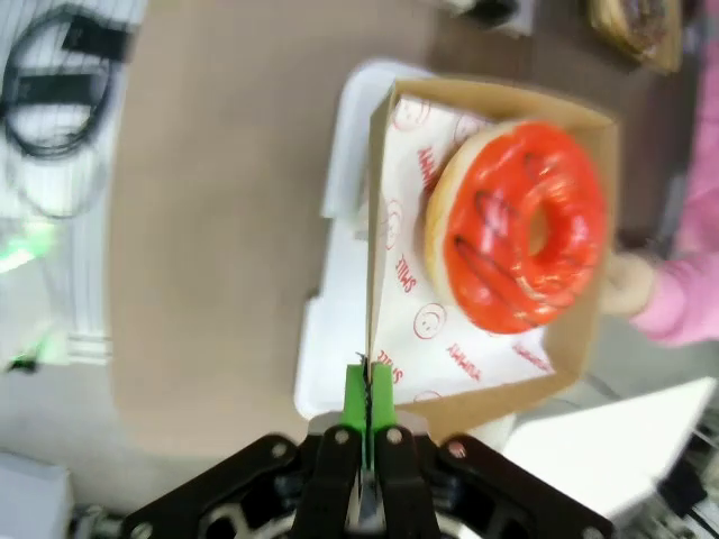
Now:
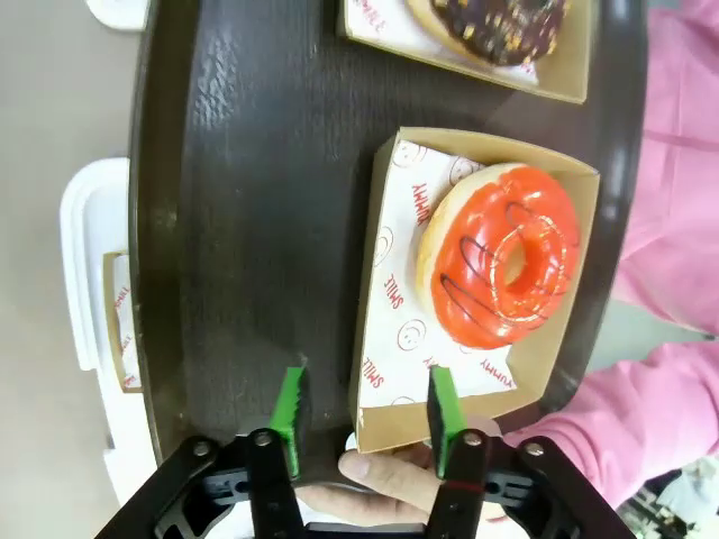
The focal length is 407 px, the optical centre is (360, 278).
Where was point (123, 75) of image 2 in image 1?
[387, 19]
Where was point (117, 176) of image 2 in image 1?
[388, 80]
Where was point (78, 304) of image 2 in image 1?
[340, 161]
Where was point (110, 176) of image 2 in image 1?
[383, 78]
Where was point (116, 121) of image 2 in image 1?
[381, 47]
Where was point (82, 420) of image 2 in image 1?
[293, 271]
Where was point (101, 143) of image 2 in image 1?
[369, 58]
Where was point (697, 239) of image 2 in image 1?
out of view
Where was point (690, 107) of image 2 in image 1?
out of view
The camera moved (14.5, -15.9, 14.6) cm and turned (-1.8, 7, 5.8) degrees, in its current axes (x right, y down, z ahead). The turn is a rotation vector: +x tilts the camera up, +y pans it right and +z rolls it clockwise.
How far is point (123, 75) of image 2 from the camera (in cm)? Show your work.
Same point in image 1: (387, 19)
Lens distortion: too large to triangulate
Estimated depth ≈ 26.4 cm
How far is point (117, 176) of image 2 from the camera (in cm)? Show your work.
Same point in image 1: (388, 80)
Lens distortion: too large to triangulate
Estimated depth ≈ 26.9 cm
